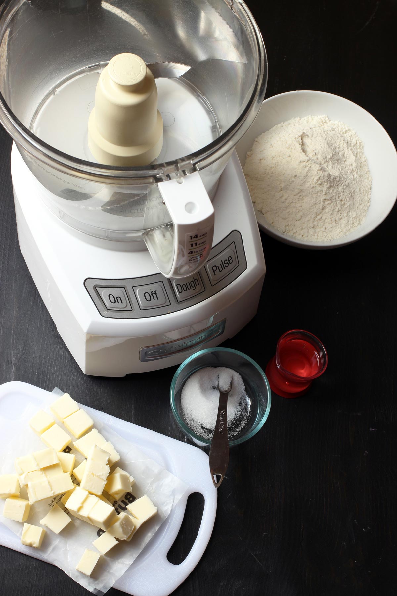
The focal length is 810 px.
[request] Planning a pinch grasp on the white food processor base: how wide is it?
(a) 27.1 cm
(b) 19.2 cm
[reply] (b) 19.2 cm
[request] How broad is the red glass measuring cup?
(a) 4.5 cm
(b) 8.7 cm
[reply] (a) 4.5 cm
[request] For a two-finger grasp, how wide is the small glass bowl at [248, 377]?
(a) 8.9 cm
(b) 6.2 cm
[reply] (a) 8.9 cm
